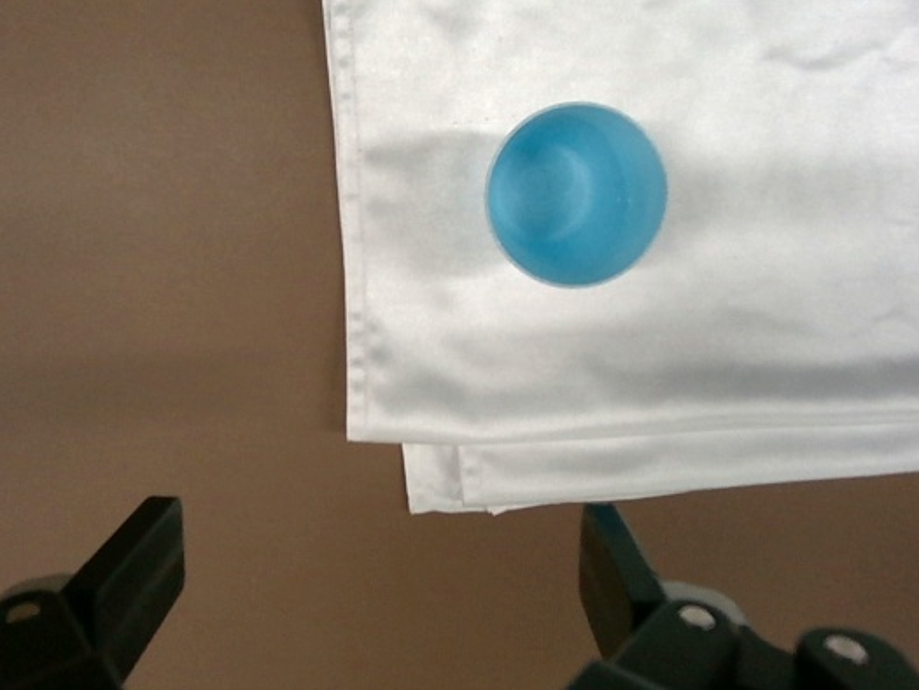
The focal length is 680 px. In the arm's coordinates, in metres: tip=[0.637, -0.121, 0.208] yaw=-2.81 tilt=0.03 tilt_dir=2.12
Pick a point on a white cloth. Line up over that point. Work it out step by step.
White cloth: at (767, 6)
Spot straight below the gripper: (404, 349)
Gap right in the image: about 0.191 m
Gap up in the image: about 0.174 m
Image right, in the arm's axes = (cos(yaw), sin(yaw)) = (cos(-2.81), sin(-2.81)) = (-0.946, -0.326)
Image up, in the arm's axes = (-sin(yaw), cos(yaw)) = (0.326, -0.946)
Move = gap right * image right + gap up * image up = 0.191 * (-0.946, -0.326) + 0.174 * (0.326, -0.946) = (-0.124, -0.227) m
New position = tip + move = (0.637, -0.121) + (-0.124, -0.227) = (0.513, -0.348) m
Distance to move = sqrt((-0.124)^2 + (-0.227)^2) = 0.259 m
Lined up to begin with (within 0.02 m)? 0.259 >= 0.02, so no
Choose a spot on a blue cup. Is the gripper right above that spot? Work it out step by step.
Blue cup: at (578, 177)
Spot straight below the gripper: (404, 349)
Gap right in the image: about 0.094 m
Gap up in the image: about 0.088 m
Image right, in the arm's axes = (cos(yaw), sin(yaw)) = (cos(-2.81), sin(-2.81)) = (-0.946, -0.326)
Image up, in the arm's axes = (-sin(yaw), cos(yaw)) = (0.326, -0.946)
Move = gap right * image right + gap up * image up = 0.094 * (-0.946, -0.326) + 0.088 * (0.326, -0.946) = (-0.060, -0.114) m
New position = tip + move = (0.637, -0.121) + (-0.060, -0.114) = (0.577, -0.235) m
Distance to move = sqrt((-0.060)^2 + (-0.114)^2) = 0.129 m
Lined up (within 0.02 m)? 0.129 >= 0.02, so no
